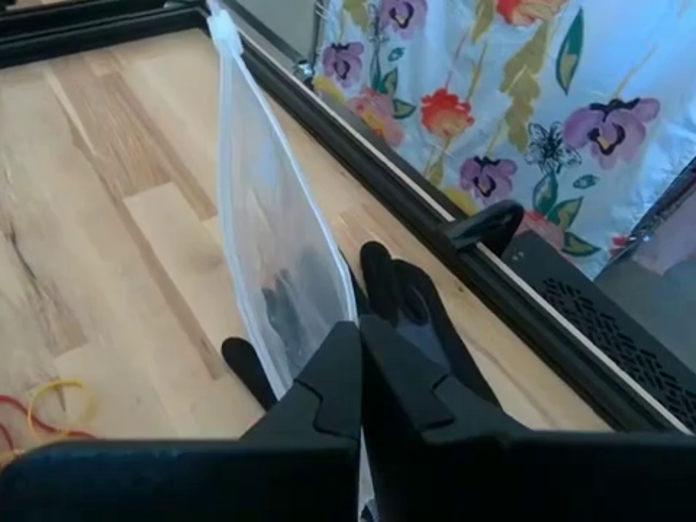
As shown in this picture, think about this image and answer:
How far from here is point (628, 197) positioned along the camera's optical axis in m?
1.016

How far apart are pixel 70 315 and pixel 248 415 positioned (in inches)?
5.35

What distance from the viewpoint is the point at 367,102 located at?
1.502 m

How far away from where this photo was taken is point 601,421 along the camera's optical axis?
31.5cm

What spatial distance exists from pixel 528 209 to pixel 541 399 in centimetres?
98.0

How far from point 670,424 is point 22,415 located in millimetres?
389

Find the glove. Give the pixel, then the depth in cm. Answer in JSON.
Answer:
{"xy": [424, 326], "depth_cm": 31.1}

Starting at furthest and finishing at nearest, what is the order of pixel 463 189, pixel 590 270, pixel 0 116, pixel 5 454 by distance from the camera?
pixel 463 189 > pixel 590 270 > pixel 0 116 > pixel 5 454

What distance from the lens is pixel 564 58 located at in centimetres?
99.9

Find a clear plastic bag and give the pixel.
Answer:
[273,247]

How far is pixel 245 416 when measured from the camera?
0.902ft

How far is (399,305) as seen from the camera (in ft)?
1.042

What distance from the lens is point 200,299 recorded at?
31.9cm

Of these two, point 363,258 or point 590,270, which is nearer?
point 363,258

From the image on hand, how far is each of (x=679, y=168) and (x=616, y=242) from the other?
20.8cm

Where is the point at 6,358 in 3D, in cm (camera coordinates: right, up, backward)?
(-20.8, -6.0, -26.8)

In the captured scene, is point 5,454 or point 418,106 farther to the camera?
point 418,106

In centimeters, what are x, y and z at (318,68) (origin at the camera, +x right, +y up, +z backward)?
(-10.7, 67.1, -163.7)

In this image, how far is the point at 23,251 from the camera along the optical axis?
31.6 cm
